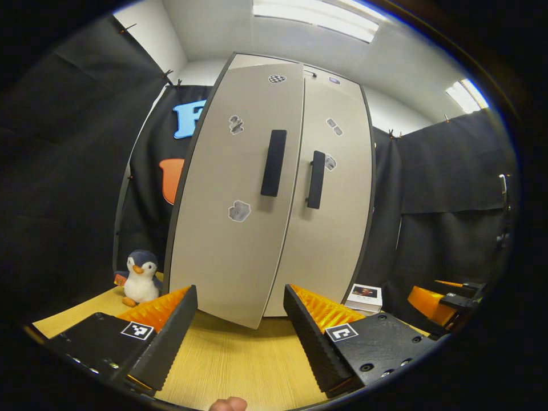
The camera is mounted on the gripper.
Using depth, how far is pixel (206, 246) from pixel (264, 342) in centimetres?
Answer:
35.4 cm
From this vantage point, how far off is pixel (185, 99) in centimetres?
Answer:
98.5 cm
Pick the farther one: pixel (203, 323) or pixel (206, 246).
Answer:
pixel (203, 323)
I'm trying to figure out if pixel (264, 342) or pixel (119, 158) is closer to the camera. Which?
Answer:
pixel (264, 342)
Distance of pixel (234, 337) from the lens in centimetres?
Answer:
36.8 cm
